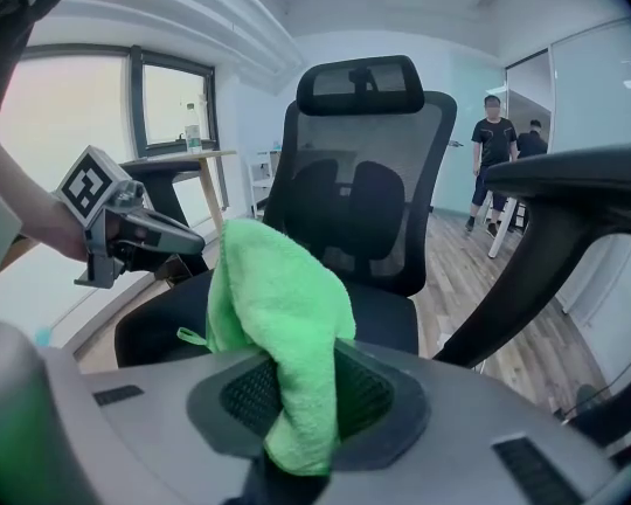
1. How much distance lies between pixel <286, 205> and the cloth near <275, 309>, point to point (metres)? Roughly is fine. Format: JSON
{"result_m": 0.45}
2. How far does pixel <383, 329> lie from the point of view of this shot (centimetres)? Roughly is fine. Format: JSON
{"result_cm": 28}
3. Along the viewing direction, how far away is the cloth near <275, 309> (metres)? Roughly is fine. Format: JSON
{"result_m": 0.09}
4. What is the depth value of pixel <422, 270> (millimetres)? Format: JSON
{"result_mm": 371}
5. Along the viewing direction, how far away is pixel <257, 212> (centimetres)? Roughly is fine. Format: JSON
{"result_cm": 227}
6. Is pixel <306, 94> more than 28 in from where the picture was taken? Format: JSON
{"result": false}
